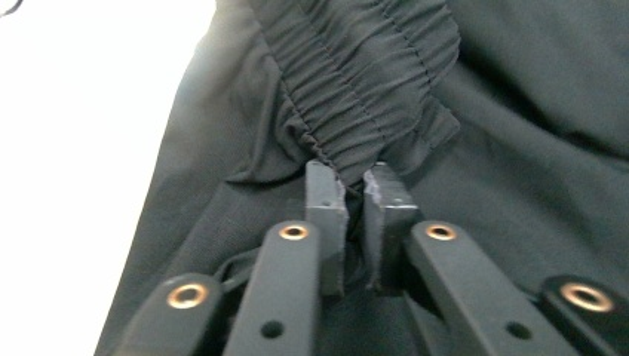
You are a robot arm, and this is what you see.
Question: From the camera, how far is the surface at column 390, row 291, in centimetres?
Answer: ~8.4 cm

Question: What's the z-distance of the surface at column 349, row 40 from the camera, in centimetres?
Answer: ~10.7 cm

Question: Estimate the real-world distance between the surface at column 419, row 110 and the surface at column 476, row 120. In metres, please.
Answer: ~0.048 m

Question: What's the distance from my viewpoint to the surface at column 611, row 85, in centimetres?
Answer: ~15.4 cm

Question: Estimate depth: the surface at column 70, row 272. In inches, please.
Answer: ~4.4 in

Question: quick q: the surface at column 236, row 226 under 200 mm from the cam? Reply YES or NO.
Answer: YES

